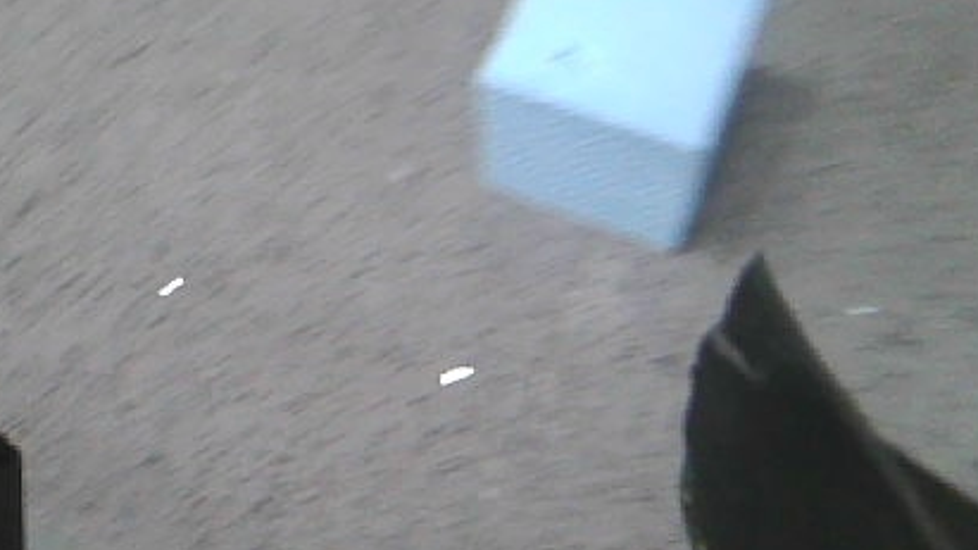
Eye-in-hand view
**Depth of the blue block at x=619, y=55 from the viewer (centimeters)? Leave out the unit.**
31.1

**Relative to the hand, does the blue block at x=619, y=55 fall on the left or right?**
right

